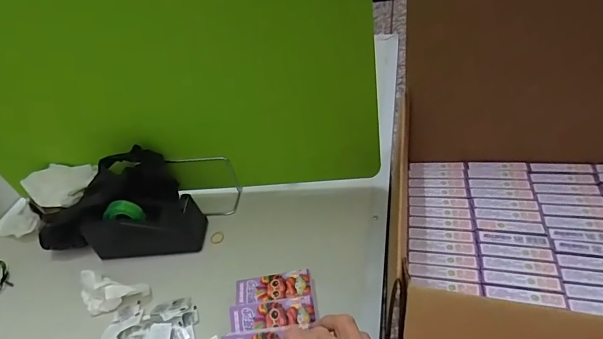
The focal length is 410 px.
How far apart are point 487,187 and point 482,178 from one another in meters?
0.019

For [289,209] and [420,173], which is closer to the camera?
[289,209]

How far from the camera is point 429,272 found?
538 millimetres

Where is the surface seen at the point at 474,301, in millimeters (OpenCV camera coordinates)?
(146, 111, 347)

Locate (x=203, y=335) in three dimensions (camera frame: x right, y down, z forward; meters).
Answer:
(-0.115, 0.195, 0.480)

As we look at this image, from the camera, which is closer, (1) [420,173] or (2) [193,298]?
(2) [193,298]

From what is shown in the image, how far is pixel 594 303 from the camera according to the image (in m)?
0.489

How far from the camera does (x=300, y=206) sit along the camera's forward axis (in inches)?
24.22

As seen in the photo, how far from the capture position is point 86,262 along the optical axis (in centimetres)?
58.6

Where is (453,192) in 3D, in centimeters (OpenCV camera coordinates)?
(23.5, 3.6, 64.2)

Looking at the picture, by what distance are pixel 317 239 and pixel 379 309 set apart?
5.28 inches

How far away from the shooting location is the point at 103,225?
55.0 cm

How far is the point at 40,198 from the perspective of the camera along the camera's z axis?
1.963 ft

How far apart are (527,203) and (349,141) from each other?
0.918 feet

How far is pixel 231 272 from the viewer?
55.0cm

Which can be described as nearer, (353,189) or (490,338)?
(490,338)

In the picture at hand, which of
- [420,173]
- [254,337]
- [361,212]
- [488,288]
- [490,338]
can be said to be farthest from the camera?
[420,173]

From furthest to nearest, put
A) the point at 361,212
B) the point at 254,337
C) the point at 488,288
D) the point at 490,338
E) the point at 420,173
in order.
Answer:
1. the point at 420,173
2. the point at 361,212
3. the point at 488,288
4. the point at 254,337
5. the point at 490,338

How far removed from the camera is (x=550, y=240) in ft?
1.815

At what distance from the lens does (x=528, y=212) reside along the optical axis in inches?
23.38

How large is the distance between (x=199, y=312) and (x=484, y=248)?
0.382 meters

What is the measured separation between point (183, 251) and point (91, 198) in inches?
5.66
